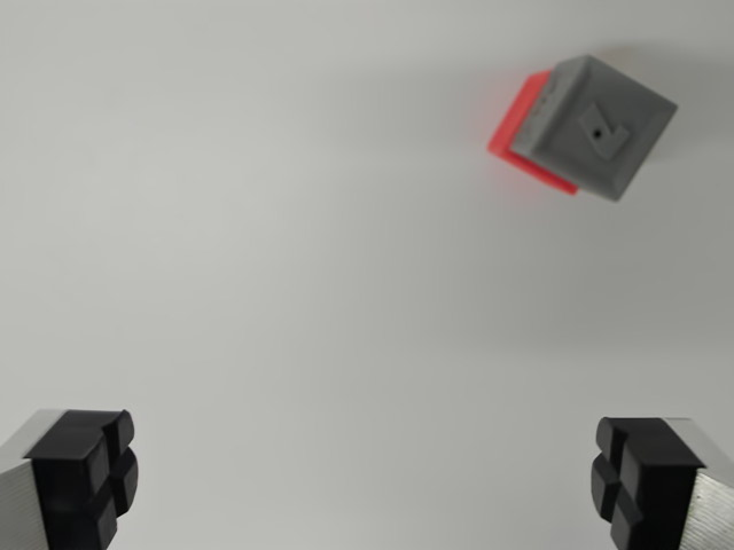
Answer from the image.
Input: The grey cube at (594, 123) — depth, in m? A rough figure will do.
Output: The grey cube at (594, 123) sits 0.30 m from the camera.
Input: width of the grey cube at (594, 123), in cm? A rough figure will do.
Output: The grey cube at (594, 123) is approximately 7 cm in width.
